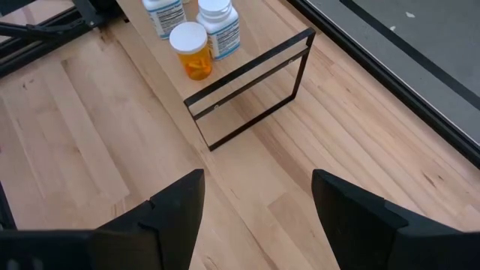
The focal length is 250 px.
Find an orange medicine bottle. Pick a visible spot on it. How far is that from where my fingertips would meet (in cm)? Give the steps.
Where the fingertips would meet: at (262, 178), depth ≈ 10.9 cm
Orange medicine bottle: at (189, 38), depth ≈ 29.2 cm
Ahead = object depth - fingertip depth = 29.2 - 10.9 = 18.3 cm
Right of the fingertips ≈ -6.9 cm
Down from the fingertips ≈ -13.6 cm
Total distance = √(ahead² + right² + down²) = √(18.3² + (-6.9)² + (-13.6)²) = 23.8 cm
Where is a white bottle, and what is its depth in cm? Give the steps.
Position in the image: (217, 17)
Opposite edges: (206, 31), (238, 17)
Size in pixels = √((238 - 206)² + (31 - 17)²) = 35 px
True size ≈ 4.4 cm
Distance = focal length · true size / size in pixels = 250 · 4.4 / 35 = 31.4 cm
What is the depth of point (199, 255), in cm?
40.2
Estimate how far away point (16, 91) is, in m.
0.537
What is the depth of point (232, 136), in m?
0.472
